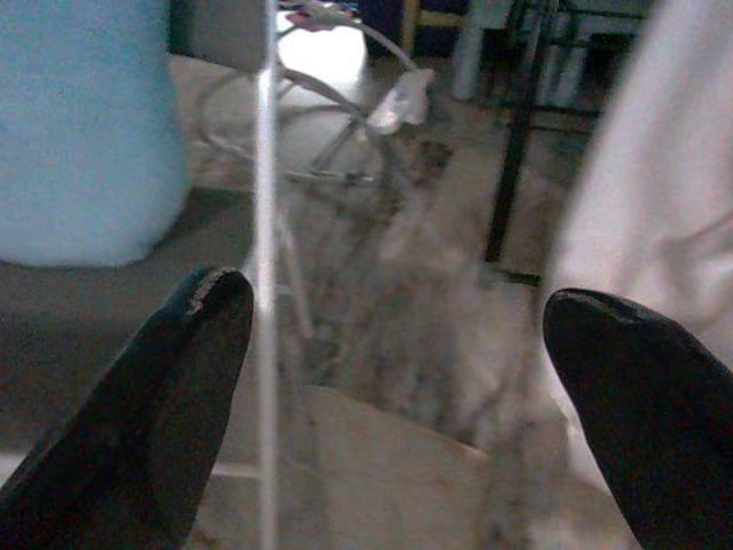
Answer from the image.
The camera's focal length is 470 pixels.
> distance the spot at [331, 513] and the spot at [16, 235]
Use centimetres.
53.9 cm
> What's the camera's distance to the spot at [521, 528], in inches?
26.6 in
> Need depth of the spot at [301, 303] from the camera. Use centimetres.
75.5 cm
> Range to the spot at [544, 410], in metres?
0.801 m
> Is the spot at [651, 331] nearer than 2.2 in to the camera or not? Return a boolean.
false
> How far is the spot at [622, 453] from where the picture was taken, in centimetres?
7.5 cm
